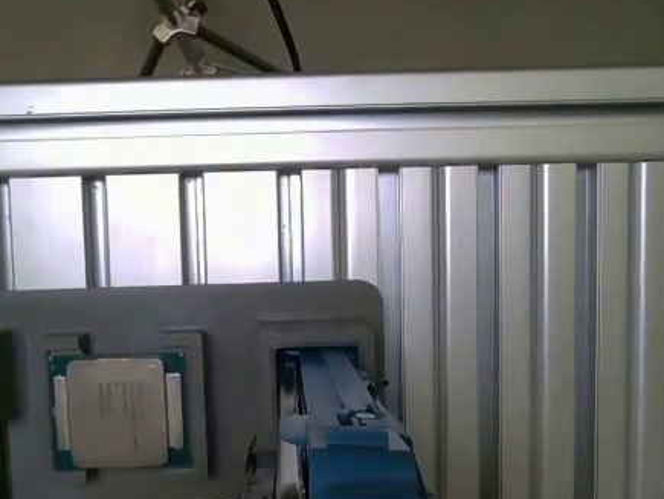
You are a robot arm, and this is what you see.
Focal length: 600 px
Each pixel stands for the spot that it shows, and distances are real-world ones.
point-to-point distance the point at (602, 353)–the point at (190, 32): 632 millimeters
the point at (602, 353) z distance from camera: 253 millimeters
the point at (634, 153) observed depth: 254 millimeters
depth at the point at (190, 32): 728 millimeters
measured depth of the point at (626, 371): 254 millimeters
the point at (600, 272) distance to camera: 253 millimeters
